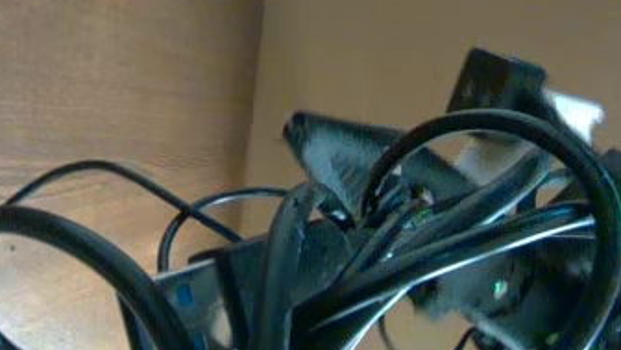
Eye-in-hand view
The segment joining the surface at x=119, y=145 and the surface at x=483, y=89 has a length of 34.9 cm.
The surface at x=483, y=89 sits 32.0 cm from the camera.
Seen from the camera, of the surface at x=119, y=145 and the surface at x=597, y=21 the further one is the surface at x=597, y=21.
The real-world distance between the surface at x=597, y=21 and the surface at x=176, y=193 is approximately 63.0 cm.
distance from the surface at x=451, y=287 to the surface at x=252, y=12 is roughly 68.3 cm
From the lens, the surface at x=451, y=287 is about 30.0 cm away.
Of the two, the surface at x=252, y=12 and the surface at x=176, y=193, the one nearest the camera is the surface at x=176, y=193.
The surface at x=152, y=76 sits 60.0 cm from the camera.
